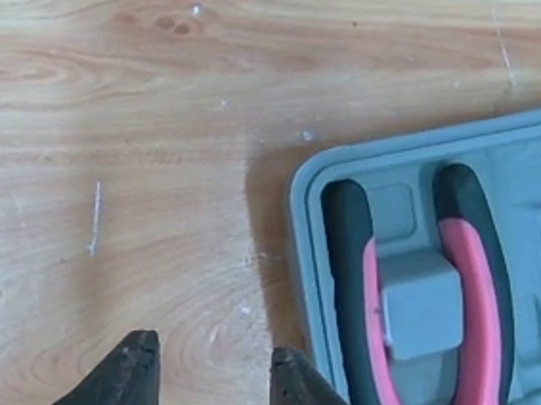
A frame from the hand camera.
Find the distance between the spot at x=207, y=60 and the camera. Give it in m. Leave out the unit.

0.23

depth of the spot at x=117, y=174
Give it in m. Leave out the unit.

0.22

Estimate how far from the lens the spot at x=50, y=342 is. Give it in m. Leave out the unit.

0.22

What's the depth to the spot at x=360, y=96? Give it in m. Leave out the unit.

0.24

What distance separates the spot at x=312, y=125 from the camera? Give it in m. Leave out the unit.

0.24

